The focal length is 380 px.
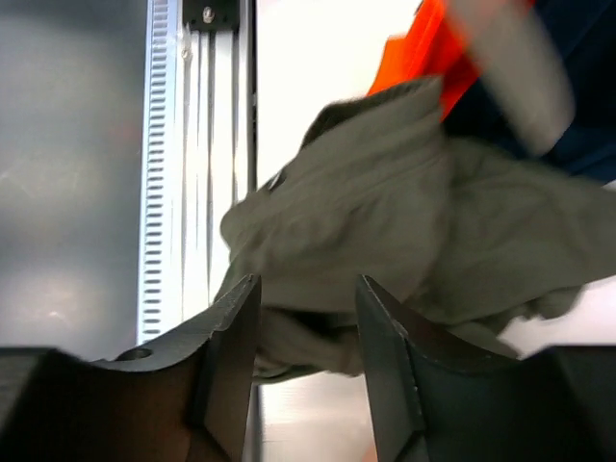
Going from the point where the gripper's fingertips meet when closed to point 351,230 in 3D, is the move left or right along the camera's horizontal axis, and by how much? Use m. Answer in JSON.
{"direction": "right", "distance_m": 0.027}

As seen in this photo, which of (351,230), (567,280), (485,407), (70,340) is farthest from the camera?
(70,340)

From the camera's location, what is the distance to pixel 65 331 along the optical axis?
17.03 inches

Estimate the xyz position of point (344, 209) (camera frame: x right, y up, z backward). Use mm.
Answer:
(20, 16, -240)

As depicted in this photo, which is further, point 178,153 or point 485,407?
point 178,153

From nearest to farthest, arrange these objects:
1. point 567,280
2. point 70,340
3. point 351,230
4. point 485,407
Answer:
point 485,407
point 351,230
point 567,280
point 70,340

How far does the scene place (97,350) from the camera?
42.7 cm

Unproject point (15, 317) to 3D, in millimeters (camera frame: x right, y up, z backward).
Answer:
(-349, -97, -439)

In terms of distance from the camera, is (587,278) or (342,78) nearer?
(587,278)

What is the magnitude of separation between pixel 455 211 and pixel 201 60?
1.140 feet

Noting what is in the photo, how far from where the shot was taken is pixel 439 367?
0.199 feet

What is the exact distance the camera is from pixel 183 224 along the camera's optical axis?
17.17 inches

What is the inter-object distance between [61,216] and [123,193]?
0.082 m

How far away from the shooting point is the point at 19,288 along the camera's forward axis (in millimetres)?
443

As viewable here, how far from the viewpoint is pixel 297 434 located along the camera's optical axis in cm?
39.9

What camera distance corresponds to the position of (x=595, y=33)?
23.0 cm

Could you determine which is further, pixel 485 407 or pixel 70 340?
pixel 70 340

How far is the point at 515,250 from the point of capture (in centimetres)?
36.4

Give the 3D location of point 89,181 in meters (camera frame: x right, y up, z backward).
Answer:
(-0.268, 0.065, -0.451)

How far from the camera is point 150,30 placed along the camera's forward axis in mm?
468

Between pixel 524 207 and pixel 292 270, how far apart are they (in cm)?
25.1

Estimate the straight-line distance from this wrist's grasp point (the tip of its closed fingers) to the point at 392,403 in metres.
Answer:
0.067

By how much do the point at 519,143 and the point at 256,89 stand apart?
0.295 meters

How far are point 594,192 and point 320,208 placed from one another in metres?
0.301

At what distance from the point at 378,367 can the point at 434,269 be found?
0.275 meters

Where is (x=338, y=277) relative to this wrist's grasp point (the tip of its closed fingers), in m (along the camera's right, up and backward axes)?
(0.019, -0.008, -0.093)

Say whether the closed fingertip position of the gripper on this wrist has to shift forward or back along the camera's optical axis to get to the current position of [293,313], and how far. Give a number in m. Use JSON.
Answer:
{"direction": "forward", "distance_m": 0.092}
